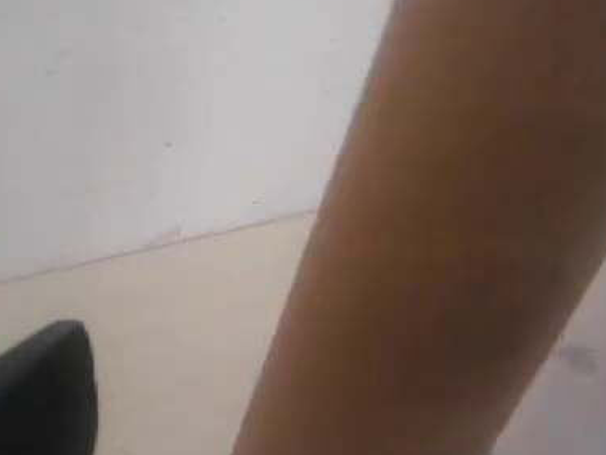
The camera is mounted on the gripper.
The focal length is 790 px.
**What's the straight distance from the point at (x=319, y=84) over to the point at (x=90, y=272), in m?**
0.152 m

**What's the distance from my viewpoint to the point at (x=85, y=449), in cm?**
11.1 cm

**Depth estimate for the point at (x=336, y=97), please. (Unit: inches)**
17.3 in

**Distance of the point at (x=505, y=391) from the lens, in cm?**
14.8 cm

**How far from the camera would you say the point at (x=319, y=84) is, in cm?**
42.4 cm

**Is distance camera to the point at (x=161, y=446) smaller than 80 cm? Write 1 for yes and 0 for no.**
1

